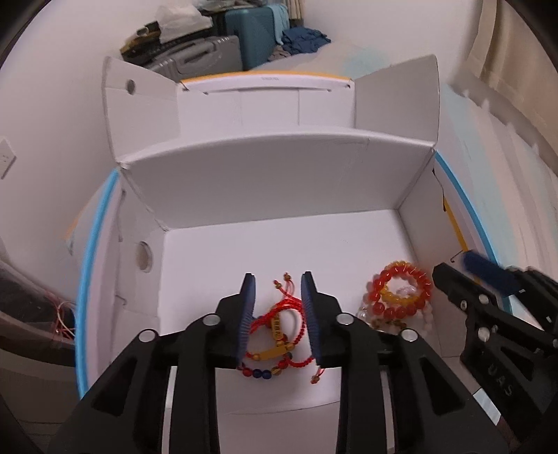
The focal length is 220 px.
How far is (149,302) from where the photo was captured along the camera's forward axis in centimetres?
19.4

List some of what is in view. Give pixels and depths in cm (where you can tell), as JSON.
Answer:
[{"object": "open white cardboard box", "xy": [279, 181], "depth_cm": 21.6}, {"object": "red bead bracelet", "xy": [401, 289]}]

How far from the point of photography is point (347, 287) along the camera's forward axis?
22.8 cm

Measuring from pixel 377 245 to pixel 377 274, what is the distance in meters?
0.039

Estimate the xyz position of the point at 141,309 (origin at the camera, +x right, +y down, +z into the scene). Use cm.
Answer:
(-13.8, 8.1, 17.5)

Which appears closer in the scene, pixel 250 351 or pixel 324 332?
pixel 324 332

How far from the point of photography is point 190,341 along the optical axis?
0.066 m

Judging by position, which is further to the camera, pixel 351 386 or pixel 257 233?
pixel 257 233

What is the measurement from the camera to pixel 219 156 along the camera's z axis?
0.586 ft

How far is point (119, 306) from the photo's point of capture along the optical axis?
13.9cm

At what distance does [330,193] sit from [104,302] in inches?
9.93

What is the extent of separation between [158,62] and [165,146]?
0.516 m

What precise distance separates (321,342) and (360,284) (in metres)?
0.177

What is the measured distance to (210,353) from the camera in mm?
65

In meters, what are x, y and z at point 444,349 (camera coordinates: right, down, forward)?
(0.208, 0.150, 0.174)

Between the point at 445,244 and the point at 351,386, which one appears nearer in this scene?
the point at 351,386

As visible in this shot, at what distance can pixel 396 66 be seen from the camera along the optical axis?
0.696 feet

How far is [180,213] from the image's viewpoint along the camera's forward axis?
0.771 feet
